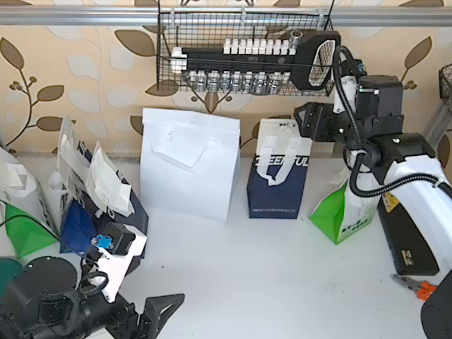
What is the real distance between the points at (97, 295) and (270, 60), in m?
0.566
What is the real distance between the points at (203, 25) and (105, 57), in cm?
24.6
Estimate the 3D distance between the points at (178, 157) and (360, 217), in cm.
44.6
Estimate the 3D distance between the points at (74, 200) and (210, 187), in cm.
31.2
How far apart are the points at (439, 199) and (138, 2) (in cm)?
70.2
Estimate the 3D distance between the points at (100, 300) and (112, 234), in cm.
8.7
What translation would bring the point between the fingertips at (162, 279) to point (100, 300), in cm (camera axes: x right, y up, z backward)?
-7.2, -1.0, 9.2
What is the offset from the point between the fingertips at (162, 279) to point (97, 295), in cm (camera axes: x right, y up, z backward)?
-7.6, -0.4, 9.1
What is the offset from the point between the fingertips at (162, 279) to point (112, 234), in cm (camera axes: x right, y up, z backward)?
-5.5, 7.4, 11.0
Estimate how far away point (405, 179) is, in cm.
58.7
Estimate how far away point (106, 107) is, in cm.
114.8
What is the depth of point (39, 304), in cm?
44.5
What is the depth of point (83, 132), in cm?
120.3
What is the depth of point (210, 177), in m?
1.005
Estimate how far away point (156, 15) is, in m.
0.912
